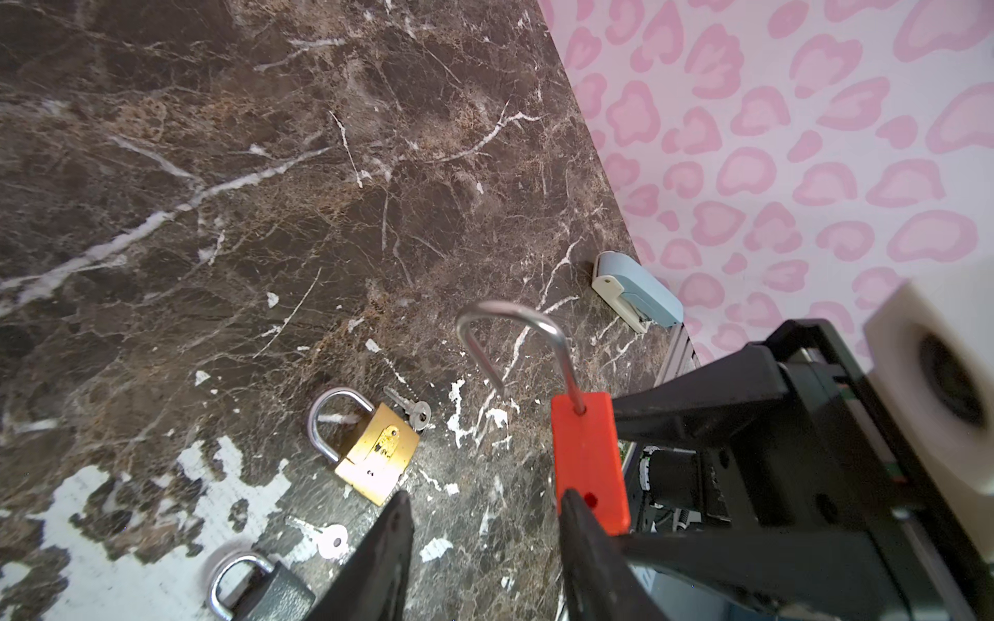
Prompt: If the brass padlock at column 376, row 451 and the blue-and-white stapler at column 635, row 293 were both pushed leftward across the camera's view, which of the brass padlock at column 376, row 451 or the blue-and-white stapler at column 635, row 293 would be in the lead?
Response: the brass padlock

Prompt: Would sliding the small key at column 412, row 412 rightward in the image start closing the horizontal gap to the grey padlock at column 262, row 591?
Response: no

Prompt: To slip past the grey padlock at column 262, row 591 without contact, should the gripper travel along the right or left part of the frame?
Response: right

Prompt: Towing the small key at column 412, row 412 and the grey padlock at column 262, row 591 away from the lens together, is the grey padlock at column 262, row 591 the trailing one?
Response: yes

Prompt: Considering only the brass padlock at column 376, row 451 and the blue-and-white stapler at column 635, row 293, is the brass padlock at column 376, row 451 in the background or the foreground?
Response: the foreground

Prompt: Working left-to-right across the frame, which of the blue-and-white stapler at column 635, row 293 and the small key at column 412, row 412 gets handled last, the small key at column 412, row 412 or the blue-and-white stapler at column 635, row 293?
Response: the blue-and-white stapler

